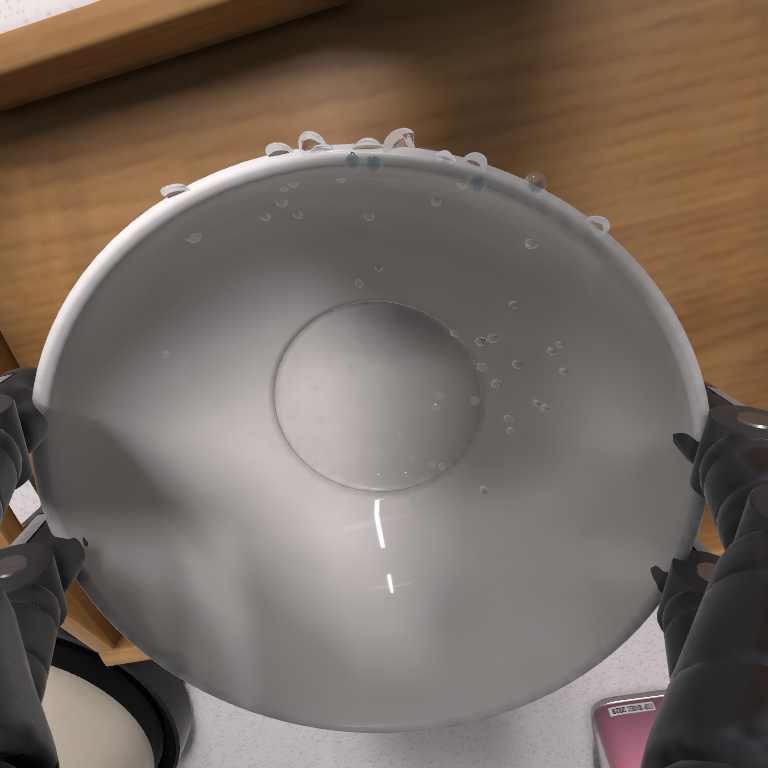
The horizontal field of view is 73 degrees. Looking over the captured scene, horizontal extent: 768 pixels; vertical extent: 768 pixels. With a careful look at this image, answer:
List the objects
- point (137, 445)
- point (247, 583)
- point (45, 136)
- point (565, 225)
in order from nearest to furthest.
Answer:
point (565, 225), point (137, 445), point (247, 583), point (45, 136)

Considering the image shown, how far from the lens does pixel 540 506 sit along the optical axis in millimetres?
158

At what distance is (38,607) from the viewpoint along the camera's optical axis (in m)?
0.104

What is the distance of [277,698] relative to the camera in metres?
0.145

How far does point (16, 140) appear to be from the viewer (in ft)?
0.686

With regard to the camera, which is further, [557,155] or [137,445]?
[557,155]

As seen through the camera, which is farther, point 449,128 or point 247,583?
point 449,128

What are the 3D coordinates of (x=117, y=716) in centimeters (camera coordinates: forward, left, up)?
(29.7, 15.3, -19.1)

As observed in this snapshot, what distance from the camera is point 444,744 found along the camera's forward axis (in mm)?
355

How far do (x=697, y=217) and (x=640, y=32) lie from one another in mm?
73

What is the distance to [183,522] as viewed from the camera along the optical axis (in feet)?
0.508

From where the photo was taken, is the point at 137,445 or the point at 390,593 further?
the point at 390,593

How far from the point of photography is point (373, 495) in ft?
0.598

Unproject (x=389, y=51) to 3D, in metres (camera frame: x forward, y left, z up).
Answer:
(0.193, -0.002, 0.124)

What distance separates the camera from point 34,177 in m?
0.214

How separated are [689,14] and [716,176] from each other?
59 millimetres

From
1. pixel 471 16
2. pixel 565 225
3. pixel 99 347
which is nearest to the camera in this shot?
pixel 565 225

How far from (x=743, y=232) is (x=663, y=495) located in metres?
0.152

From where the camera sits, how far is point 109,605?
130 millimetres

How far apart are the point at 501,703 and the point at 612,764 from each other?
0.240 m

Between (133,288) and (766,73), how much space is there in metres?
0.232

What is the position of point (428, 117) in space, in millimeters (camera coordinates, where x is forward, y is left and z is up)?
(201, -17, 104)

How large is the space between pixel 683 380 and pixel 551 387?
4.8cm
